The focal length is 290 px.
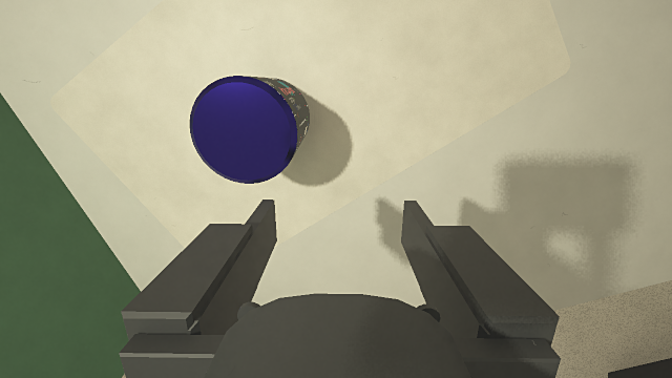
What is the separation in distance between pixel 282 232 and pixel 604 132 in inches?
14.32

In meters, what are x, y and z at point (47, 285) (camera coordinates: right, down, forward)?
(-0.499, 0.166, 0.508)

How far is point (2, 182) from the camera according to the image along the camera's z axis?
49.3 centimetres

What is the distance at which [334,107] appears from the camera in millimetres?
299

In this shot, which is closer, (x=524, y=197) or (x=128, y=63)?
(x=128, y=63)

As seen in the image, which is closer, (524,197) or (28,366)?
(524,197)

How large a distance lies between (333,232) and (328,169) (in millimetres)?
78

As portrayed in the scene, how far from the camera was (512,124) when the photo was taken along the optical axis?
0.30 metres

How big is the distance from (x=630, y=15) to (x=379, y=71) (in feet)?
0.77

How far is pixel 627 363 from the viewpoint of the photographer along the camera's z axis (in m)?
1.26

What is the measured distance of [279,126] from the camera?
19.7 cm

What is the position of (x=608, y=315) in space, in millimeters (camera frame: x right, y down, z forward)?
(1084, 504, 1167)

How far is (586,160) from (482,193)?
11.3 centimetres

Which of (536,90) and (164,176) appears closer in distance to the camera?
(536,90)

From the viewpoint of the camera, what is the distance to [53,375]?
1.559 feet

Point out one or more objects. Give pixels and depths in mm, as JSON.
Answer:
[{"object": "can", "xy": [249, 126], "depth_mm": 197}]

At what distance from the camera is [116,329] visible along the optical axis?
59.8cm

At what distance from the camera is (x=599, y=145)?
0.31 metres
